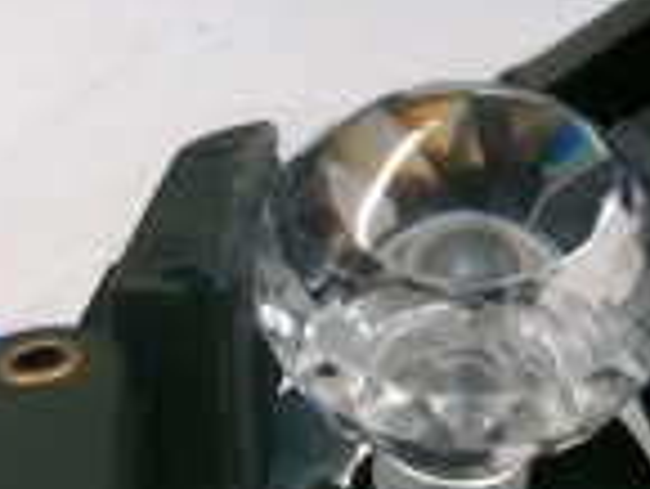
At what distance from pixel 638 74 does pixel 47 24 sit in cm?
36.5

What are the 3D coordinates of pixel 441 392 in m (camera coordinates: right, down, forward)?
(0.010, 0.012, 0.080)

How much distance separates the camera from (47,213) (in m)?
0.36

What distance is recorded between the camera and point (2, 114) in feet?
1.35

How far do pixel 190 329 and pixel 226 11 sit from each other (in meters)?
0.42

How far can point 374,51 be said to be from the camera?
0.45m

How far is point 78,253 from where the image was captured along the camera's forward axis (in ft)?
1.12

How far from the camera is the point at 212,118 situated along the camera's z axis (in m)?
0.41

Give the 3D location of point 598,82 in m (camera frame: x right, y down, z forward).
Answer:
(0.047, -0.027, 0.163)

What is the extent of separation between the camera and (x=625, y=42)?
0.16 metres

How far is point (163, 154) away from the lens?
0.39 meters

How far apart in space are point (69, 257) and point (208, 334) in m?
0.27

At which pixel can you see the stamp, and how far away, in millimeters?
(463,406), 79 millimeters

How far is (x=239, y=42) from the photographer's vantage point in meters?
0.46
